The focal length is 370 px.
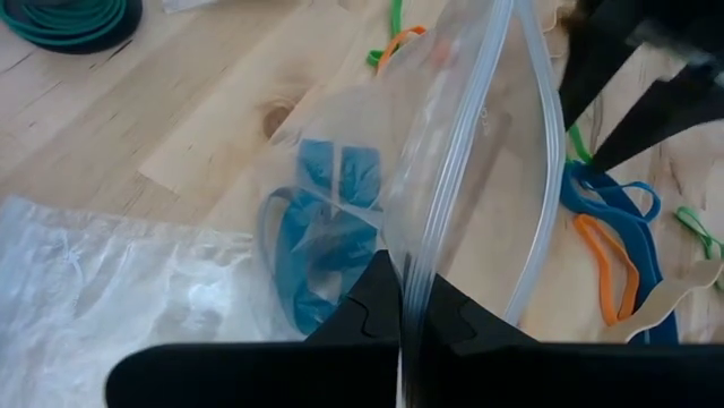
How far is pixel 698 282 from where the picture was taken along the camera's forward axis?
0.828 feet

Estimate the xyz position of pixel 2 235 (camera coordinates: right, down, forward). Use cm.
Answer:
(-16.4, 1.3, 16.4)

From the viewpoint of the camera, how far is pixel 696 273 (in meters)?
0.260

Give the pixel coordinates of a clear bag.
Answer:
(453,170)

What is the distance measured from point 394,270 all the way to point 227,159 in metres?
0.149

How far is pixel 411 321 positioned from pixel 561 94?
20.0cm

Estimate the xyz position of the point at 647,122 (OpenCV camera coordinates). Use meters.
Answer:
(0.168, -0.050, 0.216)

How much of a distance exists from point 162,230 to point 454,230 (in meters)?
0.164

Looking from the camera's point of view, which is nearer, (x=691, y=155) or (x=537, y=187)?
(x=537, y=187)

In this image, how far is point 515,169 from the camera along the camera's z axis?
258 millimetres

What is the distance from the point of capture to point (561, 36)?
1.049 feet

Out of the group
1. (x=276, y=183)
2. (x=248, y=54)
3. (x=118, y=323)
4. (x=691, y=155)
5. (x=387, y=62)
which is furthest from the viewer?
(x=691, y=155)

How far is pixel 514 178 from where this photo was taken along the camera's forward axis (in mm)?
255

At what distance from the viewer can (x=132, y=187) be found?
0.615 ft

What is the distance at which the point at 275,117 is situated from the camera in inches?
8.79

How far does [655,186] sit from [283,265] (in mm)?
296

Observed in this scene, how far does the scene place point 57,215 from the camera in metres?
0.173

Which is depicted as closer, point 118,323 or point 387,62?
point 118,323
